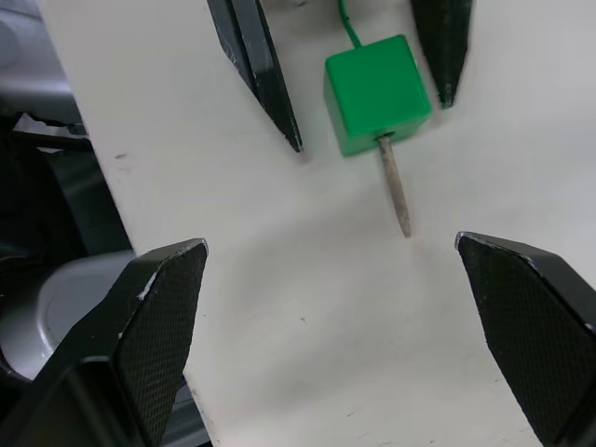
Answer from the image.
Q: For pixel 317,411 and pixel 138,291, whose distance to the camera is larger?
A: Pixel 317,411.
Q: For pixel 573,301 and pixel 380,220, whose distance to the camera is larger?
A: Pixel 380,220.
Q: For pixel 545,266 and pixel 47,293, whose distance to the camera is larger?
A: Pixel 47,293.
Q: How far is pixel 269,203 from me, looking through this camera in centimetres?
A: 14.2 cm.
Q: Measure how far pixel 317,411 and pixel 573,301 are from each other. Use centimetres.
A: 10.1 cm.
